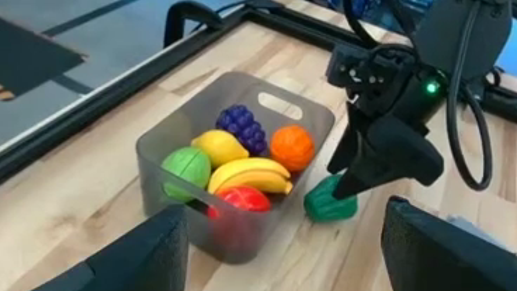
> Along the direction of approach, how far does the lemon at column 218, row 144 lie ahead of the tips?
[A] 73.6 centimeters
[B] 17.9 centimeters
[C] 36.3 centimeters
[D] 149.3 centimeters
C
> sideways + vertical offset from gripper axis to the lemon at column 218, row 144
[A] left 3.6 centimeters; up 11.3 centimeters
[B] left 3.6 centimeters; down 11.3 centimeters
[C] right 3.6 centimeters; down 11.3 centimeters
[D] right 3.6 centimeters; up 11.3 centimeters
B
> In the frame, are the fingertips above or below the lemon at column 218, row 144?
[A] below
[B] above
A
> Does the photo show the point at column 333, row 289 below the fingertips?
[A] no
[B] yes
B
